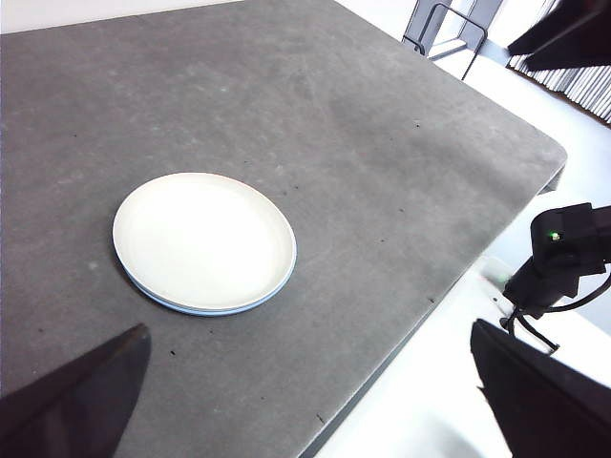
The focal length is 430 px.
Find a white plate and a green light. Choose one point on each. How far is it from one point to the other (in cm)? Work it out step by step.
White plate: at (202, 240), depth ~ 52.9 cm
Green light: at (555, 236), depth ~ 51.2 cm
Difference in the image plane ~ 41.9 cm
Depth difference = 52.9 - 51.2 = 1.7 cm
Straight-line distance = sqrt(difference in the image plane**2 + depth difference**2) = sqrt(41.9**2 + 1.7**2) = 41.9 cm
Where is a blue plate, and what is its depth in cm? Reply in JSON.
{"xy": [228, 311], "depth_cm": 47.1}
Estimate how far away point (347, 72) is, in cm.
92.7
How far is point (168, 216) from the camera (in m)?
0.541
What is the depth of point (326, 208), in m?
0.627
